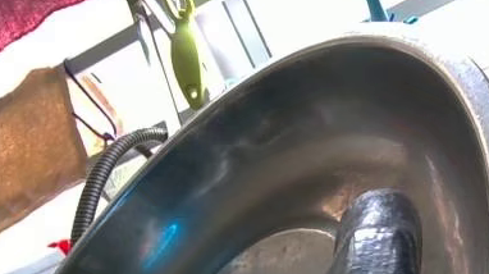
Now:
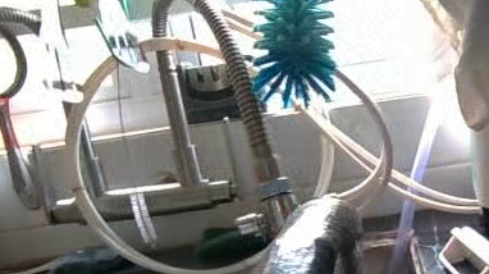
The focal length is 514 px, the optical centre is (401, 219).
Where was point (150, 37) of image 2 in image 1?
hidden
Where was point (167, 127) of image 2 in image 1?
hidden
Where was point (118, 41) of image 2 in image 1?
hidden
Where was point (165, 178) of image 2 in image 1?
hidden
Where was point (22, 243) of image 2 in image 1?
out of view
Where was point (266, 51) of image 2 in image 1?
hidden
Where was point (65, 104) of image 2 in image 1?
hidden
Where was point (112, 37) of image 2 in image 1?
hidden
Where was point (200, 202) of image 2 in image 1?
hidden
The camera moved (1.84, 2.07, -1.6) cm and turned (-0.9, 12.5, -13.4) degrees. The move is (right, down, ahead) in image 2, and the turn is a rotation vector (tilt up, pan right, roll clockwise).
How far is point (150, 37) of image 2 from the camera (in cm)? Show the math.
Match in image 1: hidden, so can't triangulate
Depth ≈ 46.0 cm
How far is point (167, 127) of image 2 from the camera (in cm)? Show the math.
Match in image 1: hidden, so can't triangulate
Depth ≈ 52.3 cm
